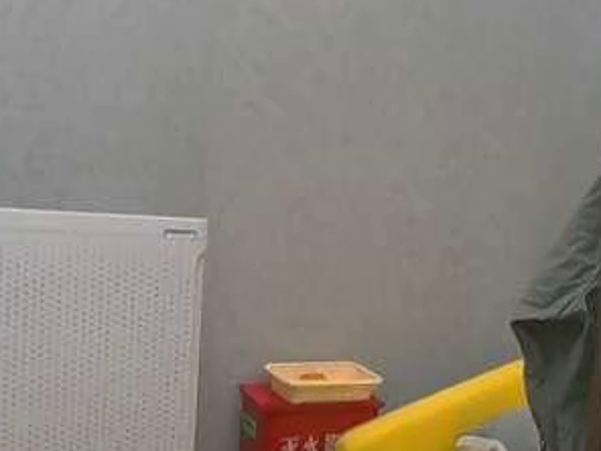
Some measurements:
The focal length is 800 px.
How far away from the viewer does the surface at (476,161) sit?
2.48 meters
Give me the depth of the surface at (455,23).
2.43 meters
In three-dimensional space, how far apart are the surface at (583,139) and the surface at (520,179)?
0.27 meters
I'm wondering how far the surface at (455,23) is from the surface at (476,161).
0.41 meters
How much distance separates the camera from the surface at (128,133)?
2.10 meters
